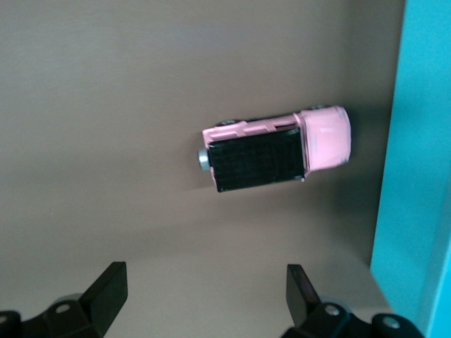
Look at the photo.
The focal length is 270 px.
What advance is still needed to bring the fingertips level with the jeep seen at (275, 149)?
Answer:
42 mm
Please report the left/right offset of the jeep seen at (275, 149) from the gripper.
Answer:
Right 46 mm
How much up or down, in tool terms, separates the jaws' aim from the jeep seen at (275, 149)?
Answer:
Up 70 mm
